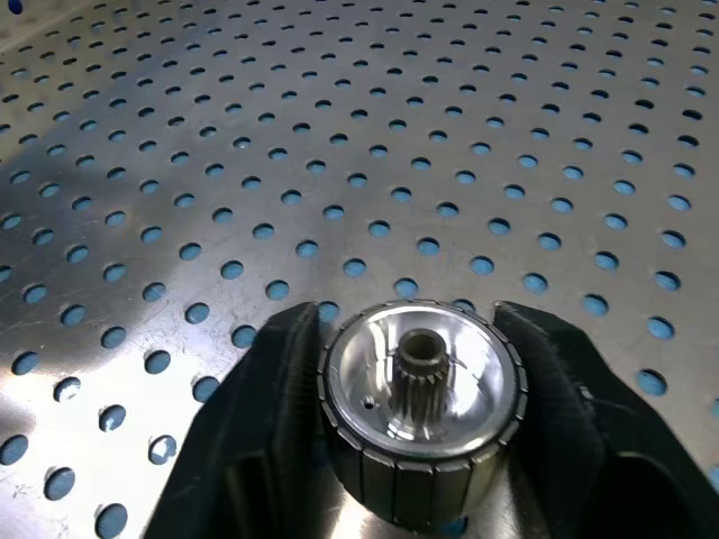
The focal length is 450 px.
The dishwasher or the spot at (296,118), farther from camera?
Not visible.
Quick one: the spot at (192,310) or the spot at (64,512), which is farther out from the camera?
spot at (192,310)
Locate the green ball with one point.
Green ball not visible.
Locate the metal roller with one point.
(418,398)
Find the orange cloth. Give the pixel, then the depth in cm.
Not in view.
